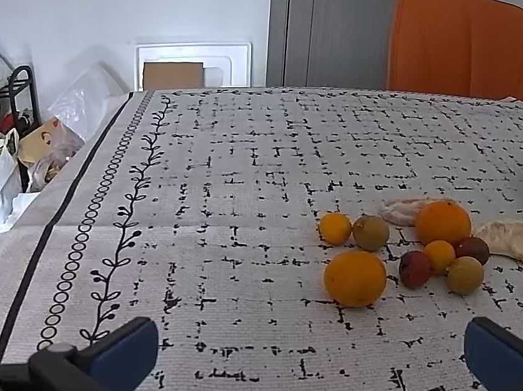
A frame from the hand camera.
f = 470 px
The estimated depth of the orange located at (354, 277) from the camera is 28.1 centimeters.
The orange located at (354, 277) is approximately 3.9 centimeters in width.
